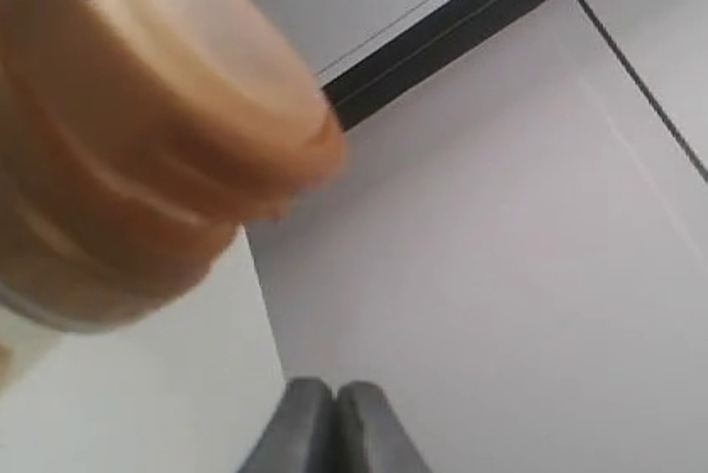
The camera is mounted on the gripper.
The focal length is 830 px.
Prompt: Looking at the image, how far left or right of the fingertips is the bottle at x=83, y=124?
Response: 22 millimeters to the left

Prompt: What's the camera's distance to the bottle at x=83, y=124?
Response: 76 millimeters

